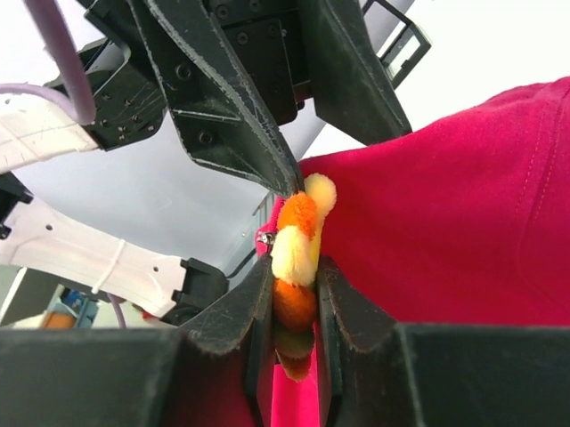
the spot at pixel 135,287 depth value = 47.2cm
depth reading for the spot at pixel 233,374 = 4.9cm
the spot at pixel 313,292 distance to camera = 11.3cm
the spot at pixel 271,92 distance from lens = 18.8cm
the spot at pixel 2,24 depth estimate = 56.3cm
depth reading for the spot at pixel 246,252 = 77.1cm
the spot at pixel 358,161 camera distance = 14.7cm
